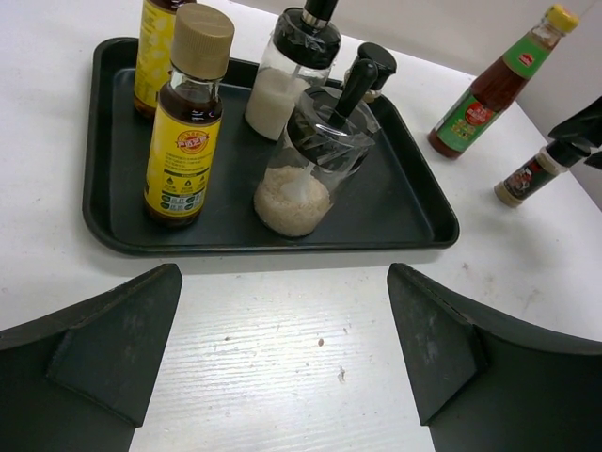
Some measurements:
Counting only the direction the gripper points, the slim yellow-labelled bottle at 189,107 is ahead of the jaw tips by 9.9 centimeters.
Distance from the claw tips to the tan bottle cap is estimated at 11.9 centimeters.
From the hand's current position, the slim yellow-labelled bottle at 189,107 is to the left.
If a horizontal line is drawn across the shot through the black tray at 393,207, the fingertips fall below it.
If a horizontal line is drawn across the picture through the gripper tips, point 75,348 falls below it.
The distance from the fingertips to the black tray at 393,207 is 27.1 centimeters.
